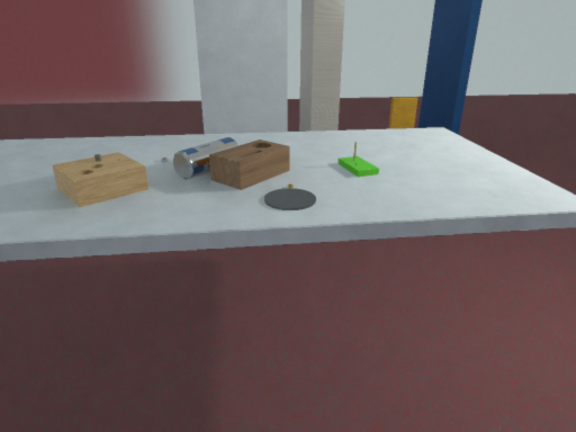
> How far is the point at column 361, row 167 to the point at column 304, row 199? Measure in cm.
approximately 18.3 cm
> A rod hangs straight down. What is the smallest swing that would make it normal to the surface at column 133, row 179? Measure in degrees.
approximately 90°
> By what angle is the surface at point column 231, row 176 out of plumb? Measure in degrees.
approximately 0°
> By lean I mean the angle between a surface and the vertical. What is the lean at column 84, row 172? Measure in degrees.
approximately 88°
